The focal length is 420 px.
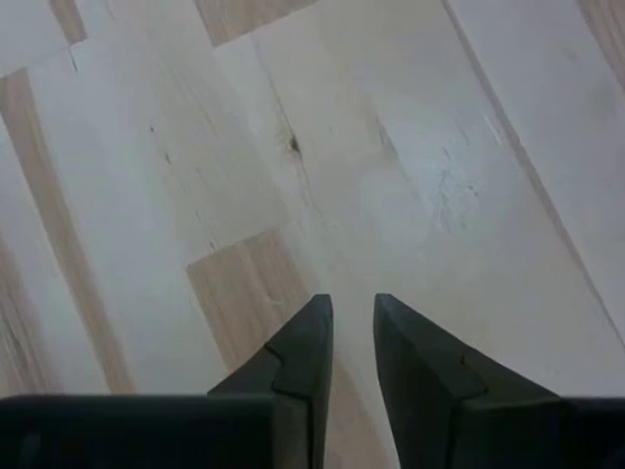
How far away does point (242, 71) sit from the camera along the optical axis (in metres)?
0.17

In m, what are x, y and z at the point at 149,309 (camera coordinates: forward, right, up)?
(0.159, -0.061, -0.028)

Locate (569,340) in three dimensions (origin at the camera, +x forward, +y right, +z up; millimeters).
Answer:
(152, 93, -38)

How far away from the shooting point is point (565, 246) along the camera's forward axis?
15.5 cm

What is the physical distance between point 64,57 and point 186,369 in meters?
0.13

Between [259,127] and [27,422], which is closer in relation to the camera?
[27,422]

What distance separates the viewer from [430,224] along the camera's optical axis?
157 mm

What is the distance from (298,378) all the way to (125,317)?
0.12 meters

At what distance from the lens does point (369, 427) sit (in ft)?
0.50

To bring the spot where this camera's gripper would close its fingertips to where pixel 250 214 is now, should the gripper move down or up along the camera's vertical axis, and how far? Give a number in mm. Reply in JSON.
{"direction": "up", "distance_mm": 27}

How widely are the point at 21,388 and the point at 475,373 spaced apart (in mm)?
168

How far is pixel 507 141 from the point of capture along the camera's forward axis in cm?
15.9

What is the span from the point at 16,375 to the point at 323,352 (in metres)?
0.15

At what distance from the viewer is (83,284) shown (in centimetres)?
16.1

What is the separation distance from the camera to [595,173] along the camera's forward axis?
157mm

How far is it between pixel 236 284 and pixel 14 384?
0.09 meters

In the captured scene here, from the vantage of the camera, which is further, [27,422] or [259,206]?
[259,206]

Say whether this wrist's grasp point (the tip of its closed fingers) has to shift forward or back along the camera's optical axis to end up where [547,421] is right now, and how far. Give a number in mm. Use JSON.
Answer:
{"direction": "back", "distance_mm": 69}

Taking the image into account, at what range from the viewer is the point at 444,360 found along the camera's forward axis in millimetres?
70

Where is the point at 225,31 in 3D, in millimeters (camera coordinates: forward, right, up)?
(167, -34, 80)

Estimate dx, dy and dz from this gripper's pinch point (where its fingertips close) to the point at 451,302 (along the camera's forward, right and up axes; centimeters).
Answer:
(4.6, 4.0, -0.6)

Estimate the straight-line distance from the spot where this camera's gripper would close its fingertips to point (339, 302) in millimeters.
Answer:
48

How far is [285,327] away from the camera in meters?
0.08
